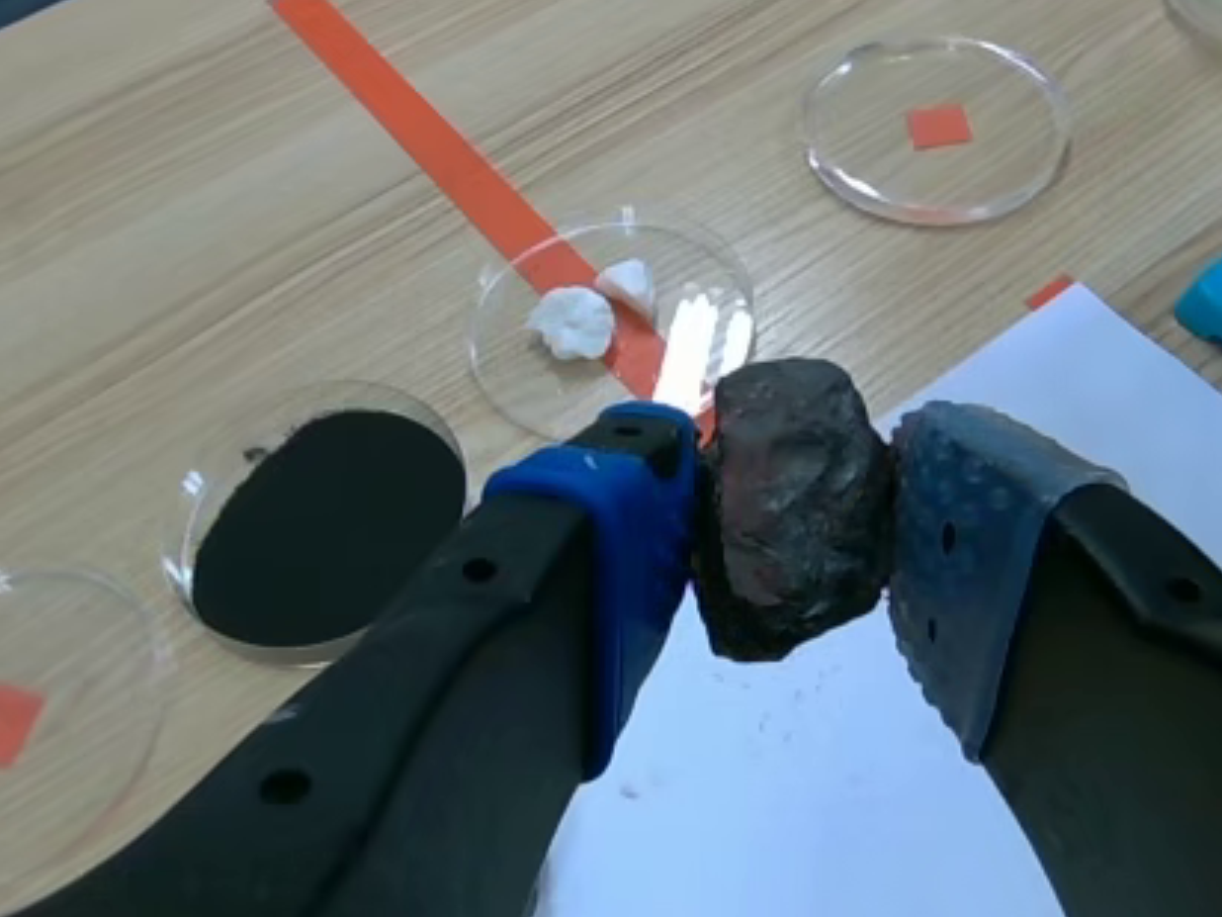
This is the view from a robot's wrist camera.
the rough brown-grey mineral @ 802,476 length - 3.3 cm
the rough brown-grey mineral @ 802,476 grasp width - 2.2 cm
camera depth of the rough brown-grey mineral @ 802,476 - 12.8 cm
